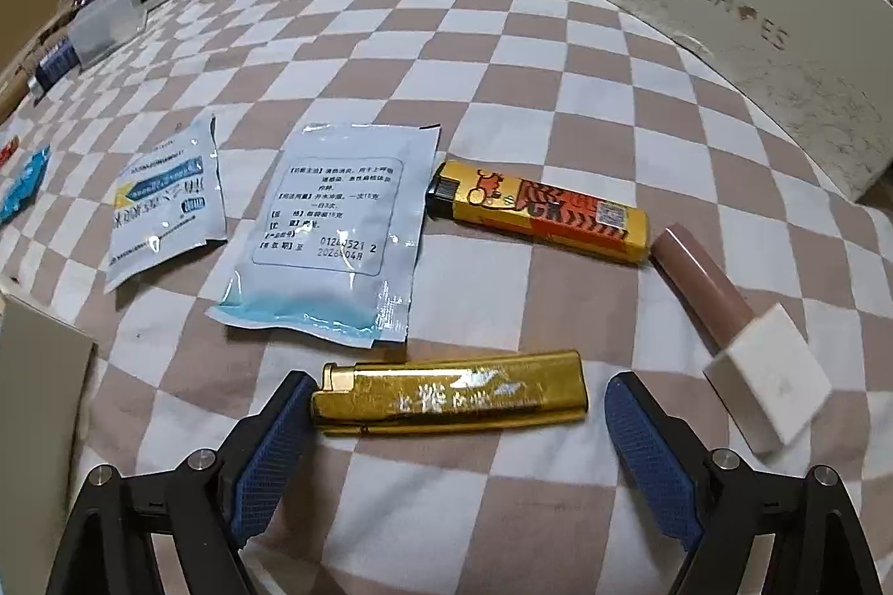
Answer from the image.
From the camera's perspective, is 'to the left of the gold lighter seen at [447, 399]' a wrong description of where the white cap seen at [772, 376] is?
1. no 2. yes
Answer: 2
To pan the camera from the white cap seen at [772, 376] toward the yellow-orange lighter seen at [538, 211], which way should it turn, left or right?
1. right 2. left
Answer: 2
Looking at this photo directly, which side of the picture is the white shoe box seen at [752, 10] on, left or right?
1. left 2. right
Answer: 2
